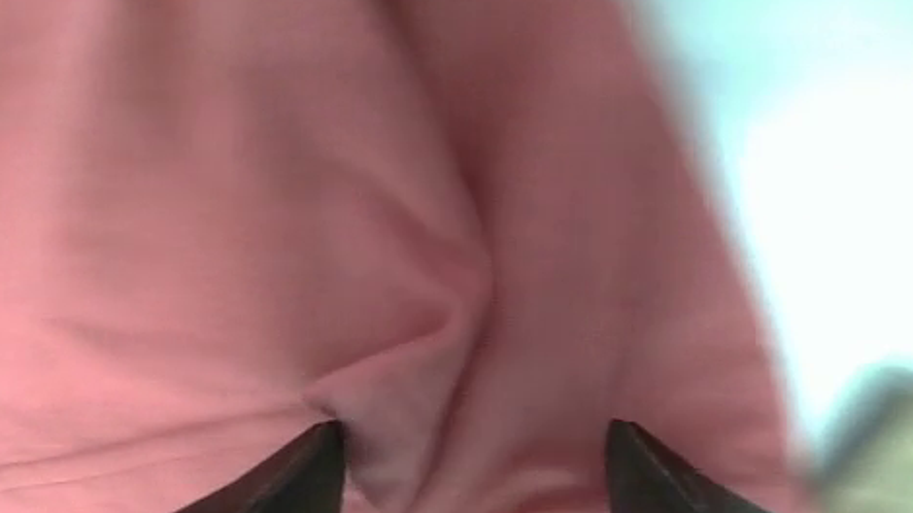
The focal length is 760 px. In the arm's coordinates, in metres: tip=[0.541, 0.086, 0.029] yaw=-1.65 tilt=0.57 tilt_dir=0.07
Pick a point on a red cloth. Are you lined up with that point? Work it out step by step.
Red cloth: pixel (236, 160)
Going straight down, the gripper lands at: (476, 424)
Error right in the image ≈ -0.046 m
Error up in the image ≈ 0.053 m
Image right, in the arm's axes = (cos(yaw), sin(yaw)) = (cos(-1.65), sin(-1.65)) = (-0.079, -0.997)
Image up, in the arm's axes = (-sin(yaw), cos(yaw)) = (0.997, -0.079)
Move = error right × image right + error up × image up = -0.046 × (-0.079, -0.997) + 0.053 × (0.997, -0.079) = (0.056, 0.042) m
Goal = tip + move = (0.541, 0.086) + (0.056, 0.042) = (0.597, 0.128) m
Distance to move = √(0.056² + 0.042²) = 0.070 m
Lined up (within 0.02 m)? 0.070 ≥ 0.02, so no
